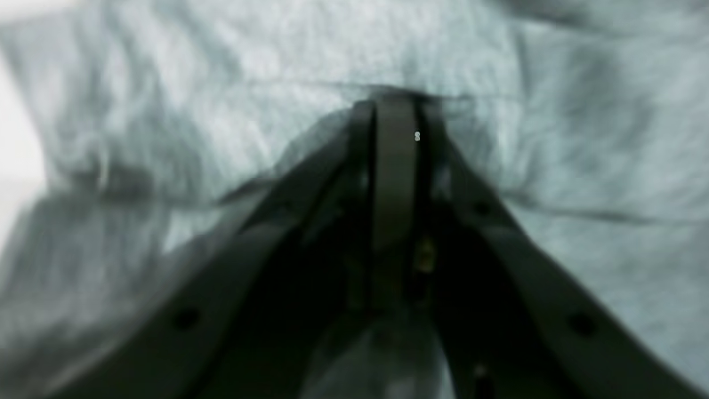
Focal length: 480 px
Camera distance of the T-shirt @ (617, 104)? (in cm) 12.9 cm
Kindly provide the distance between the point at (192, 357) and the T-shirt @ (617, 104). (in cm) 12.4 cm
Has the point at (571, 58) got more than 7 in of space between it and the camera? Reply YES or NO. NO
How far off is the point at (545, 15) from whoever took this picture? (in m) 0.125 m
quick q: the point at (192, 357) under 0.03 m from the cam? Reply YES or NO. NO
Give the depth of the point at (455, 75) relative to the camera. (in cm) 11.6 cm
